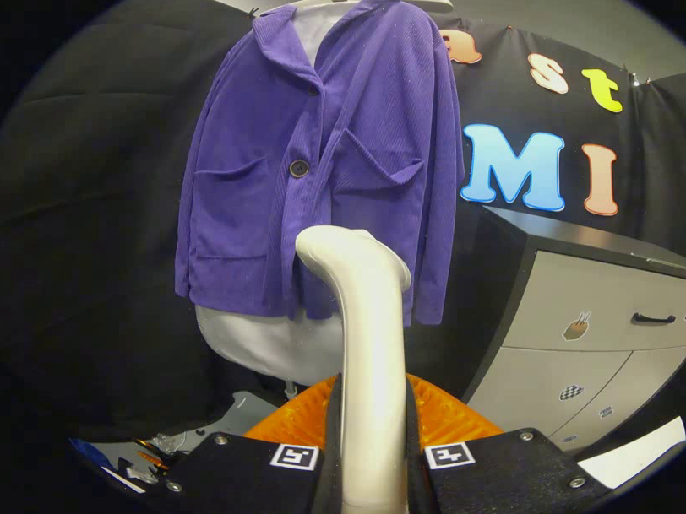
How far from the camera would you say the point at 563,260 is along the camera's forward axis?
0.226 metres

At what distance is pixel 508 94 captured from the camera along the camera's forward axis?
654 mm

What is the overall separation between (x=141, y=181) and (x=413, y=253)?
82.3cm

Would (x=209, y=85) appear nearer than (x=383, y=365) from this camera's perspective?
No

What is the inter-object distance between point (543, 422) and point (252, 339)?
0.523m

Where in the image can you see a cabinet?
(608, 315)

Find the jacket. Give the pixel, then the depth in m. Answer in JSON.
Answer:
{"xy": [320, 163], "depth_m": 0.270}

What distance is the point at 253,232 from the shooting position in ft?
1.086

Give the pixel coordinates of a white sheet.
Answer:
(637, 454)

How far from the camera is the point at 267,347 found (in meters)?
0.358

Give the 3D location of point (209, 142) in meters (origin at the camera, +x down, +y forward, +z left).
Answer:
(-0.185, 0.330, 0.195)

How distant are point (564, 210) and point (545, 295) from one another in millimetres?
688

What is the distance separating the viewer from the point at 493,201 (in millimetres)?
753

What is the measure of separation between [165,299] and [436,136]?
0.919 meters

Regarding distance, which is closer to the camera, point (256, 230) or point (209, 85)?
point (256, 230)

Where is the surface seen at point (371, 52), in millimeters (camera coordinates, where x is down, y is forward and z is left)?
(-284, 245, -25)

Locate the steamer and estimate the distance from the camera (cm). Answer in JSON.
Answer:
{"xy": [367, 348], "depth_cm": 11.3}

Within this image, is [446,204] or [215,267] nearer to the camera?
[446,204]

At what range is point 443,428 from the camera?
0.250ft

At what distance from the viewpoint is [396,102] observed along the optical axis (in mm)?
268

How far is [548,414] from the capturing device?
0.971ft
